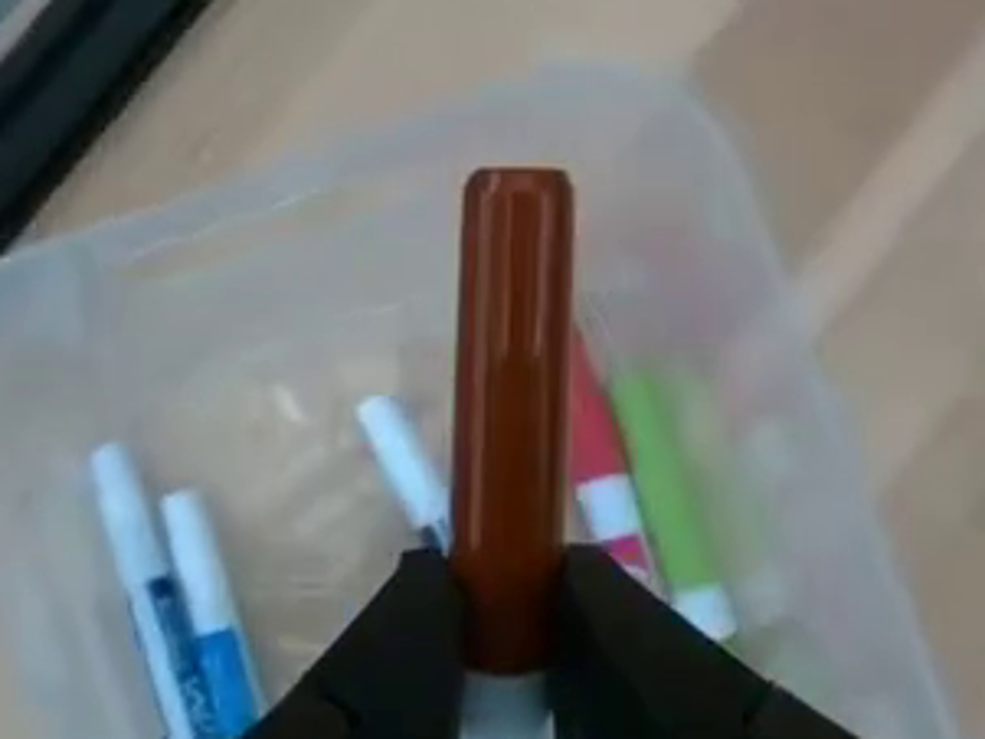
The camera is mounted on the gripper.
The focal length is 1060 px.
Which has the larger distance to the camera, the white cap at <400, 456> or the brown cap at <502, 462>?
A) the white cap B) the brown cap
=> A)
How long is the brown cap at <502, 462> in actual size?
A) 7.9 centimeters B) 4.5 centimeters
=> B)
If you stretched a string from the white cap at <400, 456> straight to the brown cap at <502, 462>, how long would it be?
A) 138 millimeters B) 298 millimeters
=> A)
